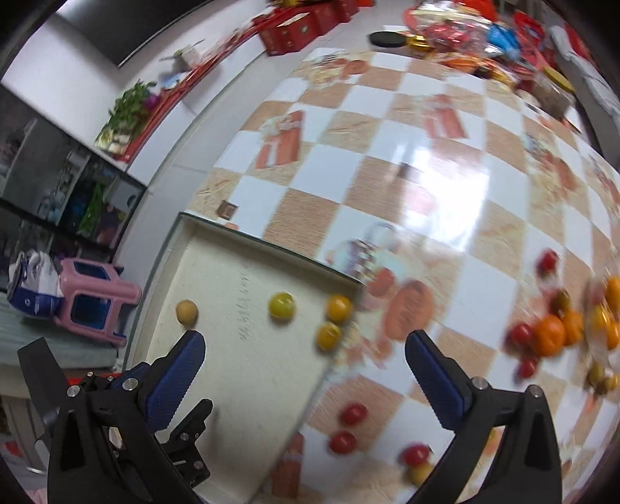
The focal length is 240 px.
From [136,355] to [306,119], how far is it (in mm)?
365

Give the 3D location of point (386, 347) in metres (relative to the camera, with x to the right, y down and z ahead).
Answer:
(0.066, 0.067, 0.177)

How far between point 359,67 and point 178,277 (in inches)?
15.74

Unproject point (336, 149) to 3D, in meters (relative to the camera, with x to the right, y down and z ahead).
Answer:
(0.035, -0.128, 0.241)

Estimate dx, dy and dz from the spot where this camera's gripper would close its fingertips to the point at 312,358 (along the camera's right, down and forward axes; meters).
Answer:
(0.005, 0.041, 0.060)

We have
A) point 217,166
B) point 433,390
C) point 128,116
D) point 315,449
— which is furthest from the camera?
point 128,116

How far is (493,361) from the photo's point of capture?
0.469 ft

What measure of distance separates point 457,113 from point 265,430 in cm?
41.5

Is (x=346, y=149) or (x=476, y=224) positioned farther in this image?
(x=346, y=149)

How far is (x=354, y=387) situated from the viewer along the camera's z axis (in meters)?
0.176

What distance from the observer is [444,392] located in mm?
66

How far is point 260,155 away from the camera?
265 millimetres

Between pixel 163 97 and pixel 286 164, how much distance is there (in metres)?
1.497

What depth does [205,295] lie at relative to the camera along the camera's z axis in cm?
23.2

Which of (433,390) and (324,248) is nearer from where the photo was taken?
(433,390)

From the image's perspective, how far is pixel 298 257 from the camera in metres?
0.185

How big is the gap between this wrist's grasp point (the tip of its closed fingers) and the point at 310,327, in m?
0.068

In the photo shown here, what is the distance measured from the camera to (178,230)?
0.776ft

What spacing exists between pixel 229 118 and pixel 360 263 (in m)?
1.408

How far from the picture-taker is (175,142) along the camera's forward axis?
46.58 inches

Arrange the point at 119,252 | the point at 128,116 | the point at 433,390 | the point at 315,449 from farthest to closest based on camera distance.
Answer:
the point at 119,252
the point at 128,116
the point at 315,449
the point at 433,390

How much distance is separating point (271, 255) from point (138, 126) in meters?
1.503

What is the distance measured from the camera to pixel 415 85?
236 millimetres

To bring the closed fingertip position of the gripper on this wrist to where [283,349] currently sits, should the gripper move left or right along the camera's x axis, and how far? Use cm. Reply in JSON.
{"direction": "left", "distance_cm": 1.9}

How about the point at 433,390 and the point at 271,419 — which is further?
the point at 271,419

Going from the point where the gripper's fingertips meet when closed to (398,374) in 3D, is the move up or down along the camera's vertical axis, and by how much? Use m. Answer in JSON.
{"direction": "down", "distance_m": 0.052}

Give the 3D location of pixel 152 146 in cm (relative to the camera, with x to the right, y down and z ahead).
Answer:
(-88.4, -69.0, 106.2)
